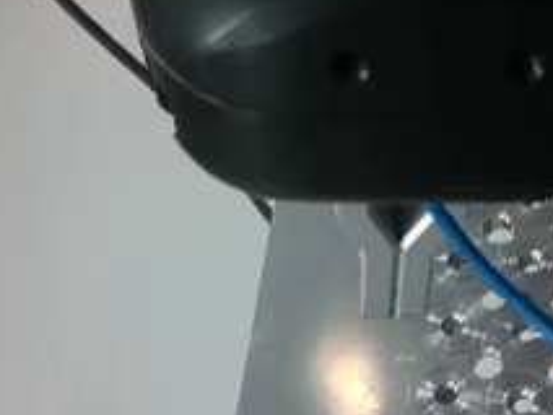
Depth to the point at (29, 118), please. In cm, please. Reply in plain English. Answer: It's about 125.5 cm away.
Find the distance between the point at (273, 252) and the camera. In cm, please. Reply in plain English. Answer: Approximately 25.0 cm.
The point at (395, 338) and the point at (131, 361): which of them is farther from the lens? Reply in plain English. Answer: The point at (131, 361), I'd say.
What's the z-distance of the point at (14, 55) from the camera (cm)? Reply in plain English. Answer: Around 131.6 cm.
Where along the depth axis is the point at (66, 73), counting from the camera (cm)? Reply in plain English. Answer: Maybe 125.8 cm.
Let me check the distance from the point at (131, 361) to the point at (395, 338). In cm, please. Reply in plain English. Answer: Roughly 83.0 cm.
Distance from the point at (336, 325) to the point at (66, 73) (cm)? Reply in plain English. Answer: 110.5 cm
